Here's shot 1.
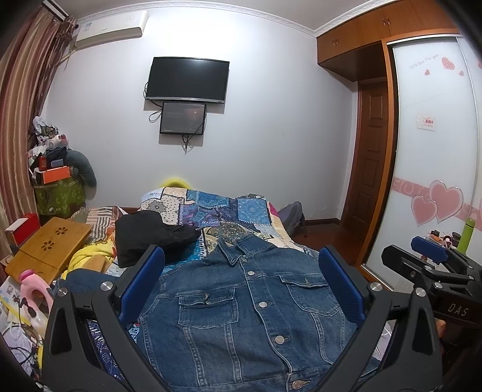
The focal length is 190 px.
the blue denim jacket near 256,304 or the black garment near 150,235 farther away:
the black garment
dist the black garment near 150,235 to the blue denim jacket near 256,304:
40.3 centimeters
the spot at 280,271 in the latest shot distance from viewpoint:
41.7 centimeters
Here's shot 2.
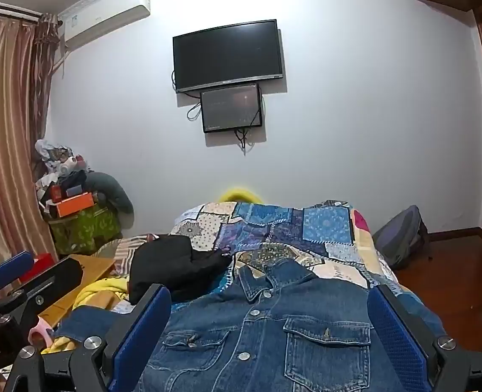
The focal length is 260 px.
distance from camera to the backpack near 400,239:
139.2 centimeters
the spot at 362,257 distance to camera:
79.2 centimeters
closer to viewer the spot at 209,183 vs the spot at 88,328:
the spot at 88,328
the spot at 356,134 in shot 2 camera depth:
159.9 centimeters
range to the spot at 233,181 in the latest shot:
179.1 centimeters
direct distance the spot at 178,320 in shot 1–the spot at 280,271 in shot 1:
26.2 centimeters
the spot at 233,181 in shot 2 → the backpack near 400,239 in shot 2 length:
116.8 centimeters
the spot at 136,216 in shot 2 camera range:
194.6 centimeters
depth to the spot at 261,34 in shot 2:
146.1 centimeters
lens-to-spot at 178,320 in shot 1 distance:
27.3 centimeters
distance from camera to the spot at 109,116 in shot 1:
126.6 centimeters
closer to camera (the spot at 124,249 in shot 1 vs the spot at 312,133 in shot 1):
the spot at 124,249 in shot 1
